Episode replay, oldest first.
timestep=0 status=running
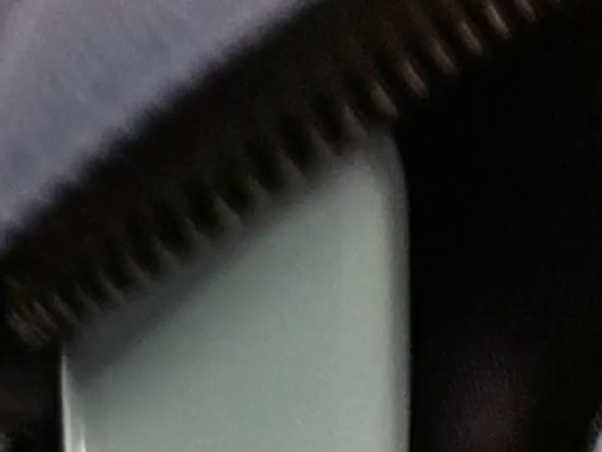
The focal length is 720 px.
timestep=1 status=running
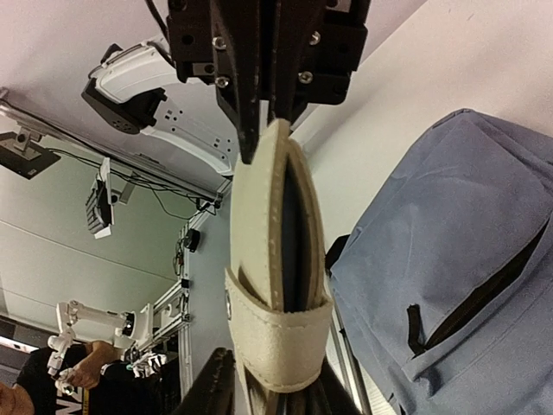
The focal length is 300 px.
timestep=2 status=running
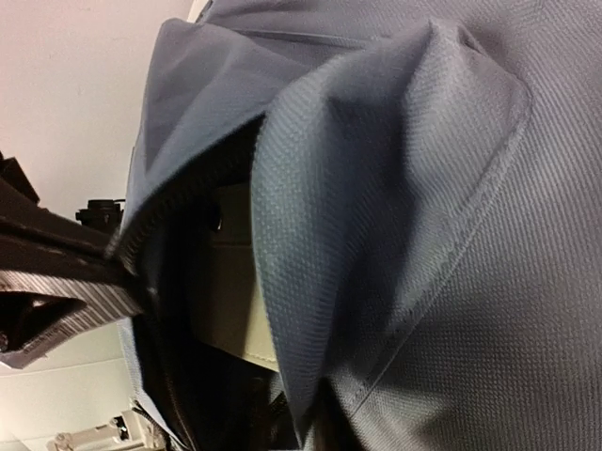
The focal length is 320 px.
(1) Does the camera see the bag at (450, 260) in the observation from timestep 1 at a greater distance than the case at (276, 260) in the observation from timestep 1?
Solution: yes
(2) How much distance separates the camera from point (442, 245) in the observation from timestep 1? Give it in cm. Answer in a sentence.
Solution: The camera is 22.4 centimeters from point (442, 245) in the observation from timestep 1.
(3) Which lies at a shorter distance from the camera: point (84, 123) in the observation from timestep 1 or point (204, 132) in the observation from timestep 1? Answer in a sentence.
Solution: The closer one is point (204, 132) in the observation from timestep 1.
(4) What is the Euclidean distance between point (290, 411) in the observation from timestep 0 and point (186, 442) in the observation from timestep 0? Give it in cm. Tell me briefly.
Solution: Straight line: 0.9 centimeters.
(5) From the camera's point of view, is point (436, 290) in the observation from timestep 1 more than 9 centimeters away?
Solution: yes
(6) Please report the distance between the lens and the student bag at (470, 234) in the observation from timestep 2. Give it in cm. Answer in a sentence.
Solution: It's roughly 6.9 centimeters from the lens.
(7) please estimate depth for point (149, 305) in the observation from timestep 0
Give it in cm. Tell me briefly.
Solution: Looks like 5.5 centimeters.
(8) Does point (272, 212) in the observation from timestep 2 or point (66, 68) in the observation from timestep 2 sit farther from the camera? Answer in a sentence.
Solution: Point (66, 68) in the observation from timestep 2 is deeper.
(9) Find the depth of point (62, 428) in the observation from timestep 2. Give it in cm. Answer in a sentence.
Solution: It's 143.3 centimeters away.
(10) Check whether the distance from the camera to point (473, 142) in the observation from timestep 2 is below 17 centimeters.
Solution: yes
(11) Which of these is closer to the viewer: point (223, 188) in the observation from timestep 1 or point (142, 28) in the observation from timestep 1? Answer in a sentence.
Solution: Pretty sure it's point (142, 28) in the observation from timestep 1.
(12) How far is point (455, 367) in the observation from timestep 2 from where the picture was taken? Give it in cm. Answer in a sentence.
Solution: It's about 7.1 centimeters away.
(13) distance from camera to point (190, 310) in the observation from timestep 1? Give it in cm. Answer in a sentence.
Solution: The camera is 83.8 centimeters from point (190, 310) in the observation from timestep 1.
